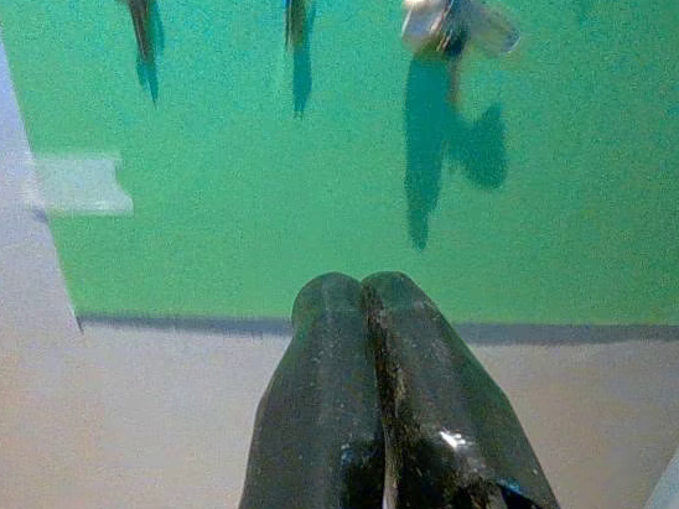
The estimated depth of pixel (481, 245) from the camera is 39 cm.
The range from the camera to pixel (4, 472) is 52 cm.
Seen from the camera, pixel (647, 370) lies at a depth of 46 cm.
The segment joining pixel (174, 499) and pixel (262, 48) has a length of 48 cm.
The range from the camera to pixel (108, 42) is 32 cm.
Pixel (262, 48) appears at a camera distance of 32 cm.
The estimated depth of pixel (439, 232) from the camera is 38 cm.
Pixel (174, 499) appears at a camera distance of 54 cm.
